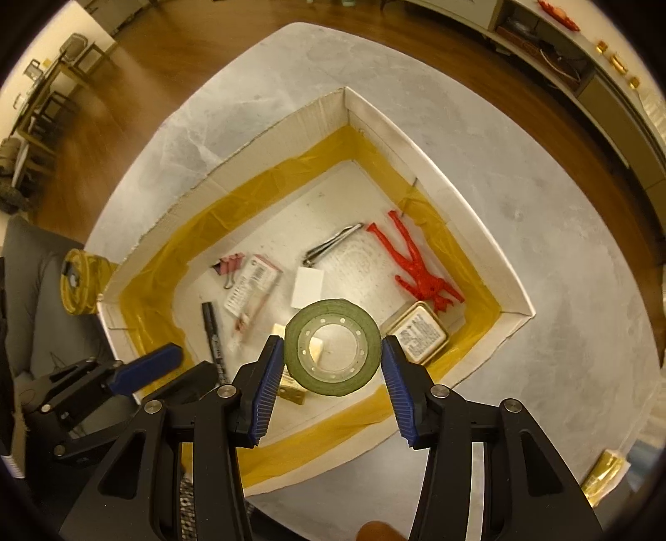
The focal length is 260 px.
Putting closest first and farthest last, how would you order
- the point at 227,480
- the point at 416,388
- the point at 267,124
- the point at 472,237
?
the point at 227,480 < the point at 416,388 < the point at 472,237 < the point at 267,124

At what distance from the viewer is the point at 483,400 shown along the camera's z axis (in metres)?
0.237

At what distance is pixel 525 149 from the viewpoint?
0.854ft

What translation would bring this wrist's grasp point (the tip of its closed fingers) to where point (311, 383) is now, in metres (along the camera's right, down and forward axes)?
(-0.010, 0.013, -0.018)

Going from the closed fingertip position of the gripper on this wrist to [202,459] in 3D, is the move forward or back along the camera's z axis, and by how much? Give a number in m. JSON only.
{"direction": "back", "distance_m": 0.084}

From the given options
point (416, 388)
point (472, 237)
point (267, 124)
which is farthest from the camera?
point (267, 124)

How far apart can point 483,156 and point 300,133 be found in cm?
24.3

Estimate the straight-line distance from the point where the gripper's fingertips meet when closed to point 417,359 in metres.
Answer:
0.109

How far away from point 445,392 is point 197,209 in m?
0.207

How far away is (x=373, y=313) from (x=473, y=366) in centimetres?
13.1

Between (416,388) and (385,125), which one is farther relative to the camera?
(385,125)

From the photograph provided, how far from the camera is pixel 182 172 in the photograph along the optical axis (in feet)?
1.025

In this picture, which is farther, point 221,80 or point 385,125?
point 221,80

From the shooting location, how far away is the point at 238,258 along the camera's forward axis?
0.898 ft

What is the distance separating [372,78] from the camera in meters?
0.296

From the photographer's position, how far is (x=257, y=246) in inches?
11.20

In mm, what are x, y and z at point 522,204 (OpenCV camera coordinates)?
(249, -91, 255)

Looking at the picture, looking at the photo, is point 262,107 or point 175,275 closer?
point 175,275

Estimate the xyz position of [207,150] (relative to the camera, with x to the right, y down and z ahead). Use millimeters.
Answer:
(-177, -180, 311)

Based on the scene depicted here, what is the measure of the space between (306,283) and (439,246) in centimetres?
13.2

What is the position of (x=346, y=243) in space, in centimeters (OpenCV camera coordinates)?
(1.7, -3.4, 27.7)

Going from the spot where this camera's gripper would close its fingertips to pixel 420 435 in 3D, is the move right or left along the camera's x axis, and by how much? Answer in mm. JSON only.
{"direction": "right", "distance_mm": 25}

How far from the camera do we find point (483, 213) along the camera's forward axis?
0.261m

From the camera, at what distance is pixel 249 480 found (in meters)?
0.165

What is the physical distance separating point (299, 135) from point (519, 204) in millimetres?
277

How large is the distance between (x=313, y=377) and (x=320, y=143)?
194 mm

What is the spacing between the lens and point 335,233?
278 millimetres
